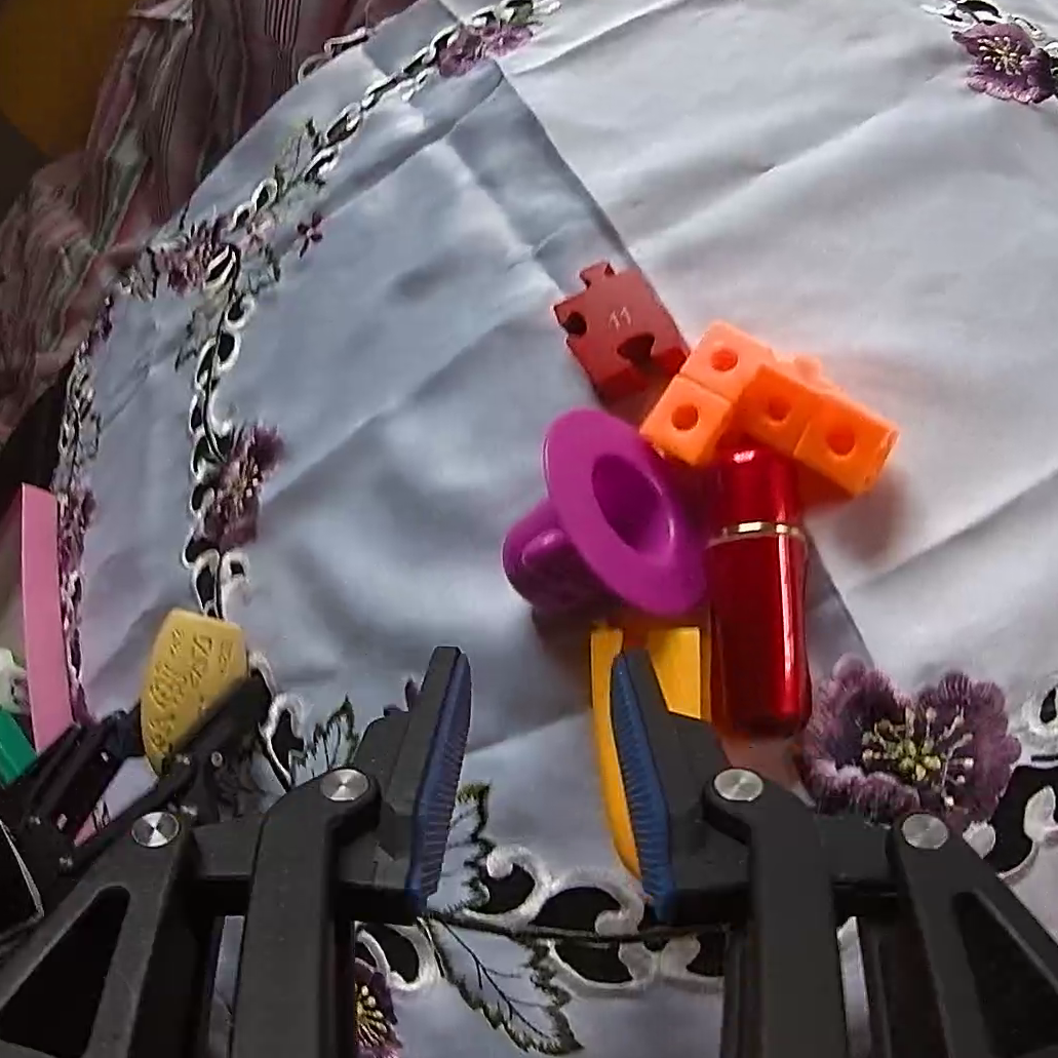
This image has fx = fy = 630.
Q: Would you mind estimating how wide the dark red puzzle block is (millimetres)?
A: 32 millimeters.
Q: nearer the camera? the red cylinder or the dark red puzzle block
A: The red cylinder.
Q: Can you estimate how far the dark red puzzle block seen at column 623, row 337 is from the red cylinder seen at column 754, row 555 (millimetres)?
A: 82 millimeters.
